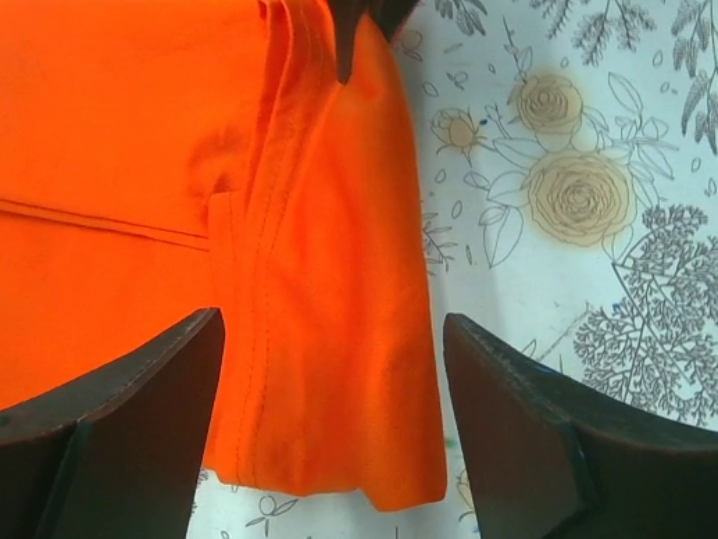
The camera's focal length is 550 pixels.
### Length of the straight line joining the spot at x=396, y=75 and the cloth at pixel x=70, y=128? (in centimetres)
15.0

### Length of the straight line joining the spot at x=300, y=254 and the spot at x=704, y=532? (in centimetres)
15.8

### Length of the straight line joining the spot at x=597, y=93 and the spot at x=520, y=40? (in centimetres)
4.0

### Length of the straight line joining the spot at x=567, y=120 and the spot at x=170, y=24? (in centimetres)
17.9

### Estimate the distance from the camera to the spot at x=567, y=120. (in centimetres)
22.3

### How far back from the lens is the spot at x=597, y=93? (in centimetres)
22.4

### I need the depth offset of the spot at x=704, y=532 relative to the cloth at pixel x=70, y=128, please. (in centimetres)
-18.3

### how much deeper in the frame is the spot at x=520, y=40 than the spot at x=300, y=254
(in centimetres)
3.4

